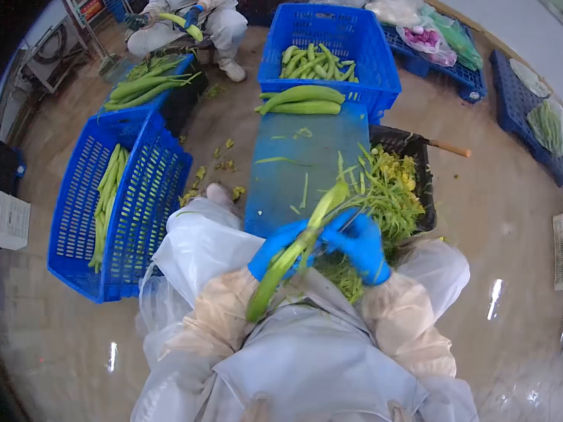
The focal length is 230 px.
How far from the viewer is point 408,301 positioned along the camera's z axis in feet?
1.088

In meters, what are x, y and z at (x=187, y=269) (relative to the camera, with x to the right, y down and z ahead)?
(-0.198, 0.114, 0.441)

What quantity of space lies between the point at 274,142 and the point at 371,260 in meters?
0.471

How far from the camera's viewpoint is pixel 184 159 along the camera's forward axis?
3.208 ft

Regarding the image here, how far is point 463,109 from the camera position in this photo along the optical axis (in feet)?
3.274

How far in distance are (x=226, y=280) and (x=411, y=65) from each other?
58.23 inches

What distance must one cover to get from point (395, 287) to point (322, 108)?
558 millimetres

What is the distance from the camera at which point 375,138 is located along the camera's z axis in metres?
0.753

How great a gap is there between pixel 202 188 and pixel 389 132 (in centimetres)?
80.2

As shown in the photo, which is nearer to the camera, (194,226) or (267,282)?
(267,282)

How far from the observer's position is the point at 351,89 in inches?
26.63

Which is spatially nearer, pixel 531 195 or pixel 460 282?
pixel 460 282

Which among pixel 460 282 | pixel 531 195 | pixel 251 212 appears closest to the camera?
pixel 460 282

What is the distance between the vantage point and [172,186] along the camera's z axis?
913mm

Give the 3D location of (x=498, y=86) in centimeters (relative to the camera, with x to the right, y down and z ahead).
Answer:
(152.9, -102.0, 97.0)

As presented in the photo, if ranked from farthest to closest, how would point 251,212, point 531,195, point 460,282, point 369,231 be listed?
1. point 531,195
2. point 251,212
3. point 460,282
4. point 369,231

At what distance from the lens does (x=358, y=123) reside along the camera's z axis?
0.679m

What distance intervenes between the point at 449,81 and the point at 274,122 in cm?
121.9

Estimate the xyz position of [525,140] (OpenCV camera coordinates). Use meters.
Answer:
(1.633, -0.567, 0.874)

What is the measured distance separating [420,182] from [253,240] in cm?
58.8

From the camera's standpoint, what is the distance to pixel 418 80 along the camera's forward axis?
3.571 ft

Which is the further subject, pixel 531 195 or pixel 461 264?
pixel 531 195

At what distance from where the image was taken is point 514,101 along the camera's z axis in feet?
2.972
